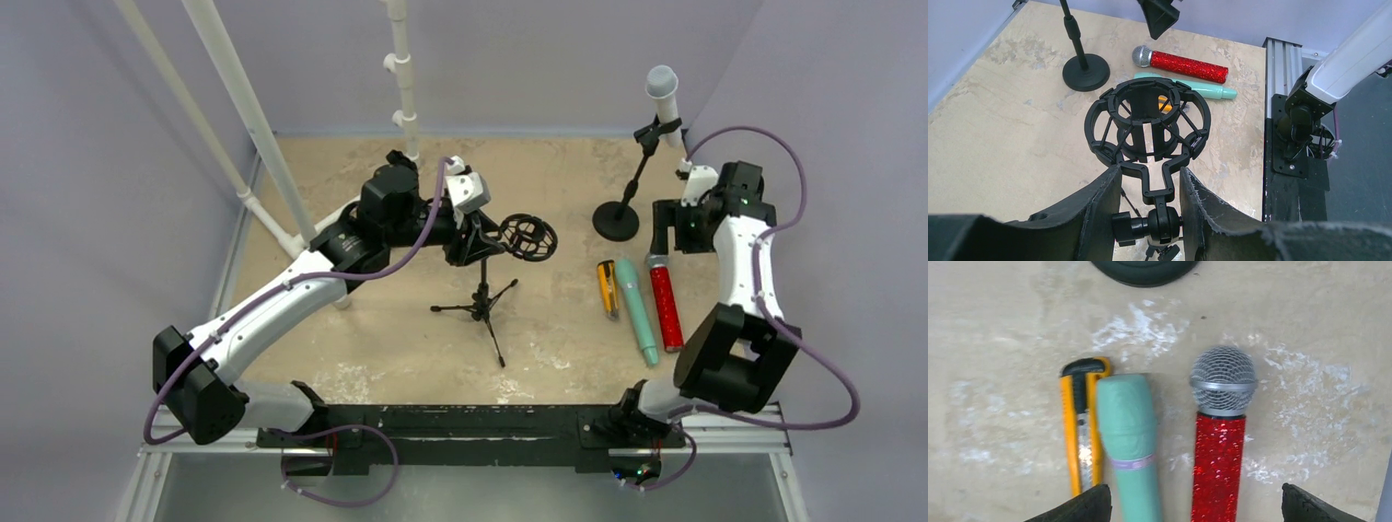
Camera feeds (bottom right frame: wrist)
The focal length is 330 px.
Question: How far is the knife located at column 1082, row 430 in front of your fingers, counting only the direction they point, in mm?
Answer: Roughly 106 mm ahead of the tips.

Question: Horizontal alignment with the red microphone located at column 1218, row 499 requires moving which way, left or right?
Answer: For the red microphone located at column 1218, row 499, it's right.

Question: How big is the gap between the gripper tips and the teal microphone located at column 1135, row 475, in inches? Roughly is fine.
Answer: Looks like 5 in.

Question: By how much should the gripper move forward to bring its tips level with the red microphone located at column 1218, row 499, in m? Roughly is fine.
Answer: Looks like 0.06 m.

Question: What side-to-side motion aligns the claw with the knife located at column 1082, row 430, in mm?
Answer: Roughly 96 mm to the left.

